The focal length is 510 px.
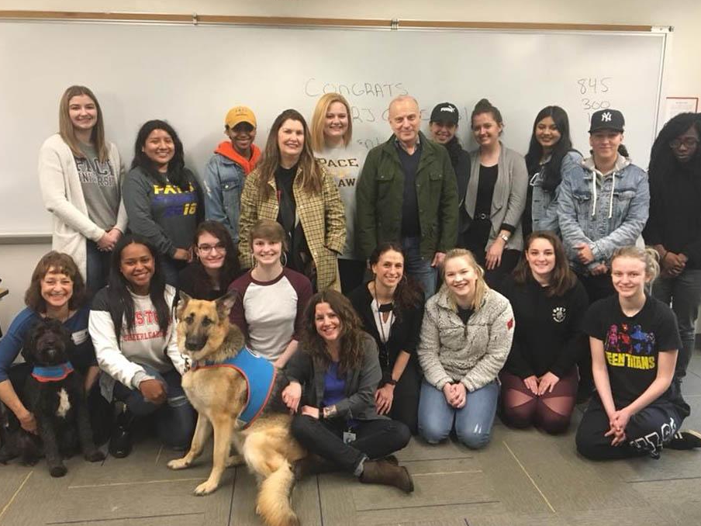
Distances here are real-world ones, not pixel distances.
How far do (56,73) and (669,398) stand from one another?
3.94m

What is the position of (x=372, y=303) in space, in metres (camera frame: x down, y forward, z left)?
(0.22, 2.77, -0.12)

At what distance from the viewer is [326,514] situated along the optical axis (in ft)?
6.99

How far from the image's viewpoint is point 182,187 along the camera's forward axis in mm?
3072

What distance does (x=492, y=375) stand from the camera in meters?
2.77

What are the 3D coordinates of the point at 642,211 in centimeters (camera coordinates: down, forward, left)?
(-30, 292, -169)

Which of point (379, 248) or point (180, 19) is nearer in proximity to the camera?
point (379, 248)

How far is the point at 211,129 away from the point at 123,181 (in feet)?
2.16

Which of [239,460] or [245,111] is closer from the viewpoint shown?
[239,460]

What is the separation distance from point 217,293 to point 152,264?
38cm

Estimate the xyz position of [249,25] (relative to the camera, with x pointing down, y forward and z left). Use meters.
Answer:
(-1.50, 3.26, 0.64)

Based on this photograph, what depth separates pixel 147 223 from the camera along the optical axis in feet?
9.52

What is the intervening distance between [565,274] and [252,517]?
79.2 inches

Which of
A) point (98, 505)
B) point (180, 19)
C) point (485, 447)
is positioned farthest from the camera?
point (180, 19)

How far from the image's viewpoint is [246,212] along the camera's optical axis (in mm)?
2892

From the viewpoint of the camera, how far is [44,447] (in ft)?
8.11

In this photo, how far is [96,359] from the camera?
105 inches

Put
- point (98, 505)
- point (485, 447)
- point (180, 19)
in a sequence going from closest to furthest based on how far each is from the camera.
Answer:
1. point (98, 505)
2. point (485, 447)
3. point (180, 19)

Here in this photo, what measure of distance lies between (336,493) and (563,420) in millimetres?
1334

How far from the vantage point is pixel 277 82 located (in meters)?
3.32

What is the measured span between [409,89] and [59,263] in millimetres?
2347

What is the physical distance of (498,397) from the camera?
305 cm
